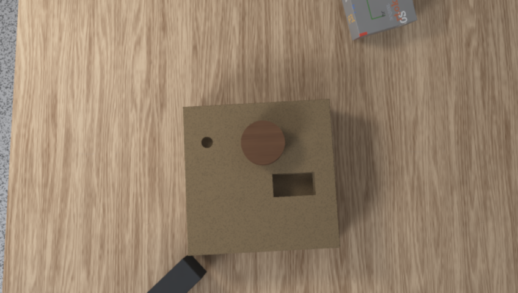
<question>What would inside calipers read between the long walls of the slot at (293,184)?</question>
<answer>roughly 2.5 cm</answer>
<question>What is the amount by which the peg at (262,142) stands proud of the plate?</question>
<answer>roughly 2.0 cm</answer>
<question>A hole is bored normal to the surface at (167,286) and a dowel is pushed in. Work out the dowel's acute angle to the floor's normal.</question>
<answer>roughly 0°</answer>
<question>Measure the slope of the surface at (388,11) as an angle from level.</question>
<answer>roughly 13°</answer>
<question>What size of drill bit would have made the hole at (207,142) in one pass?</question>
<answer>roughly 1.3 cm</answer>
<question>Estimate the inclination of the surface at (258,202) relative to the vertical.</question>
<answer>roughly 90°</answer>
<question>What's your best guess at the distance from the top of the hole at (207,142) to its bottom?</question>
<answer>roughly 0.9 cm</answer>
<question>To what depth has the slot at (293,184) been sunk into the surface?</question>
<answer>roughly 2.2 cm</answer>
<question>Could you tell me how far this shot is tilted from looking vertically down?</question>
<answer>roughly 7°</answer>
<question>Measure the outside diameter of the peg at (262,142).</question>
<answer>roughly 4.7 cm</answer>
